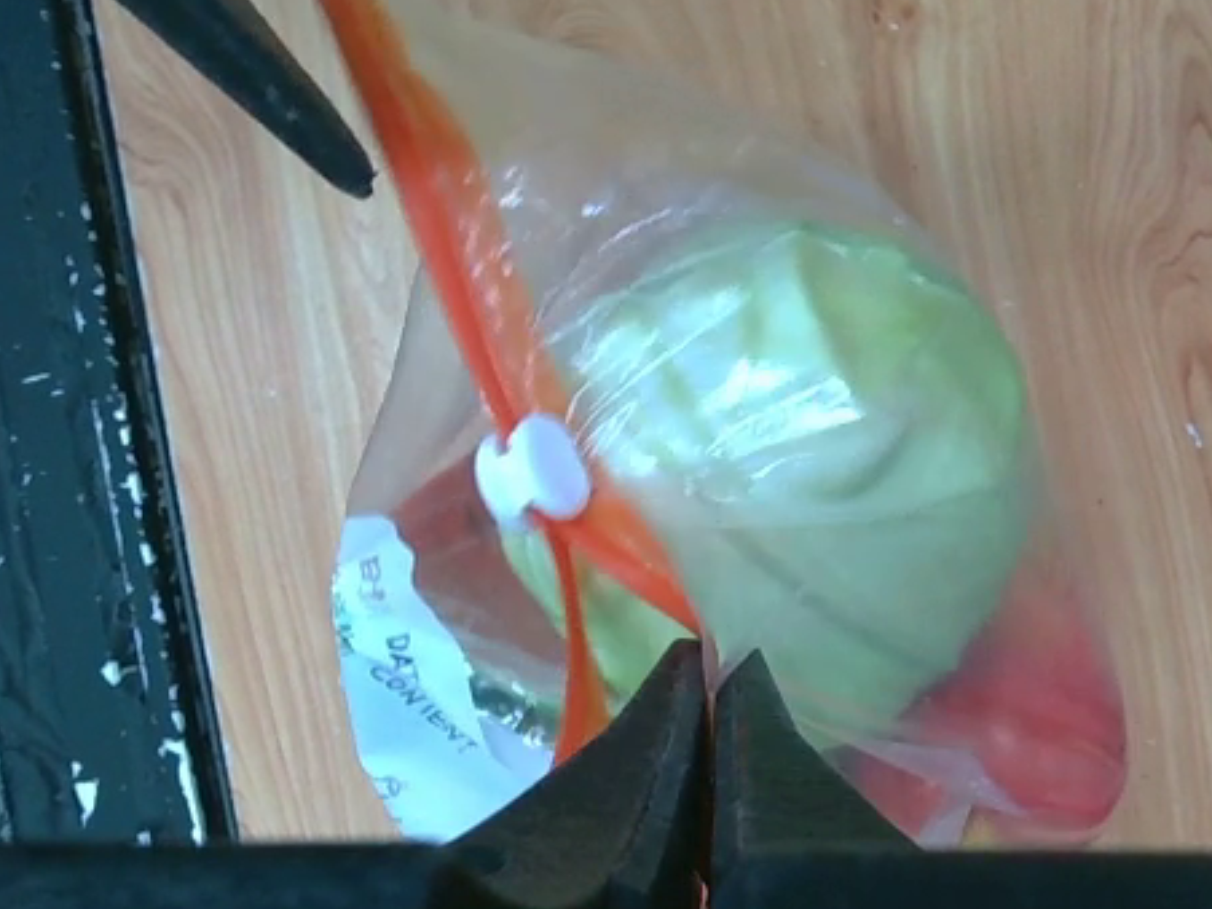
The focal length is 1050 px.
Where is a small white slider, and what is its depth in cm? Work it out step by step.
Position in the image: (529, 475)
Edges: (511, 436), (552, 518)
Size in the image = sqrt((552 - 511)**2 + (518 - 436)**2) = 92 px
True size ~ 1.3 cm
Distance from the camera = focal length * true size / size in the image = 1050 * 1.3 / 92 = 14.8 cm
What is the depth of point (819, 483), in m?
0.169
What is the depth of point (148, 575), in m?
0.356
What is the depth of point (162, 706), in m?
0.356
